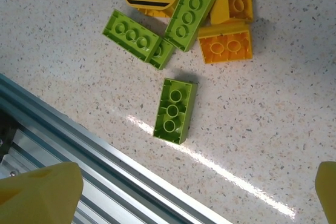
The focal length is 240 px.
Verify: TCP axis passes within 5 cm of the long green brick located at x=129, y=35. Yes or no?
No
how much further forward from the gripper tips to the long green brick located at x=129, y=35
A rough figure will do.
7 in
